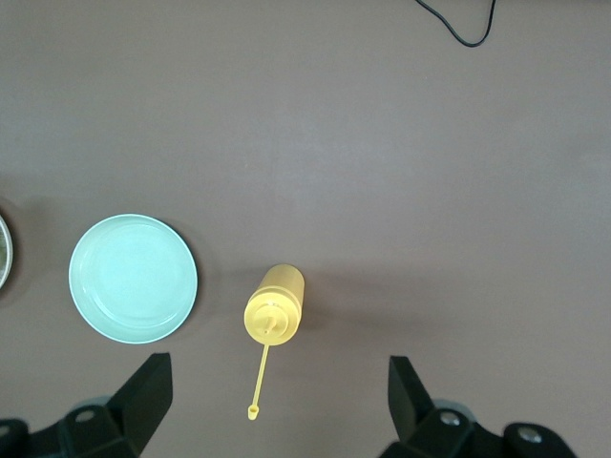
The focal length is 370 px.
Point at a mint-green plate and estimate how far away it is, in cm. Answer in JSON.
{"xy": [132, 274], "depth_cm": 57.3}
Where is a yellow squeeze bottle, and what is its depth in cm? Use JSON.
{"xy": [272, 314], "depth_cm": 39.2}
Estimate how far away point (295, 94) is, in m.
0.55
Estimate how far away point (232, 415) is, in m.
0.59
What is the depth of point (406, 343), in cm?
56.2
